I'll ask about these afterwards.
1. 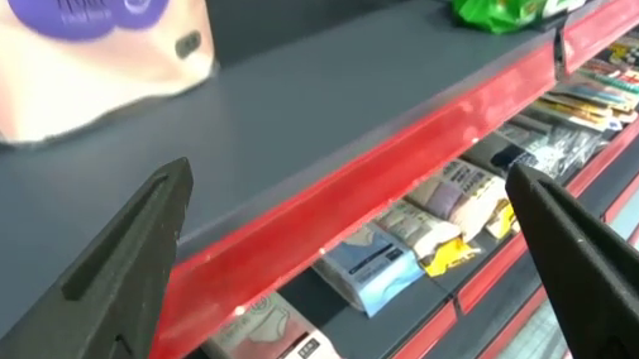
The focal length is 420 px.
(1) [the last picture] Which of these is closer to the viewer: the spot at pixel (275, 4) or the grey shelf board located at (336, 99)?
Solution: the grey shelf board located at (336, 99)
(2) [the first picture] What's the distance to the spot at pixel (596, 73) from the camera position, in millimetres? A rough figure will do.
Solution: 1114 millimeters
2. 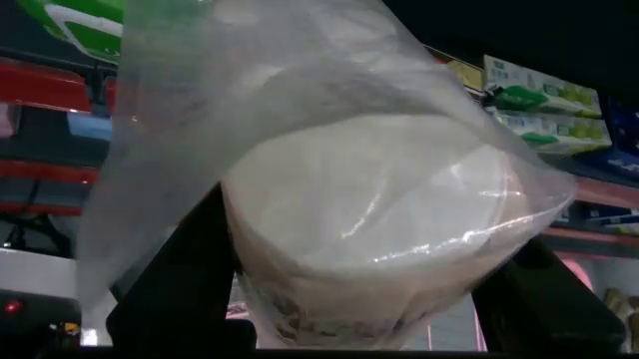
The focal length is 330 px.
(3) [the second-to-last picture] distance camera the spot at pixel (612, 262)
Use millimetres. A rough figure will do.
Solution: 90 millimeters
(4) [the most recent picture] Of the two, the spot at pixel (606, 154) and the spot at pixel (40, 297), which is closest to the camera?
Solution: the spot at pixel (606, 154)
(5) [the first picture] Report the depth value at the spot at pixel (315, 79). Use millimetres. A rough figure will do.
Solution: 316 millimeters
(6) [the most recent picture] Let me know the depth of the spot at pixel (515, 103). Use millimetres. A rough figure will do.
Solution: 421 millimeters
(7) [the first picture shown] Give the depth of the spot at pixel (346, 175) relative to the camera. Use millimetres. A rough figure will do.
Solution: 247 millimeters
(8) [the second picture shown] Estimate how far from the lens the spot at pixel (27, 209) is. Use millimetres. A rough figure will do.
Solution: 893 millimeters
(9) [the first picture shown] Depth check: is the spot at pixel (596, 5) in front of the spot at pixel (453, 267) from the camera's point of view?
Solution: yes
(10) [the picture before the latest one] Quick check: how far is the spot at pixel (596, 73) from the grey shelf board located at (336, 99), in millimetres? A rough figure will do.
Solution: 1120 millimeters
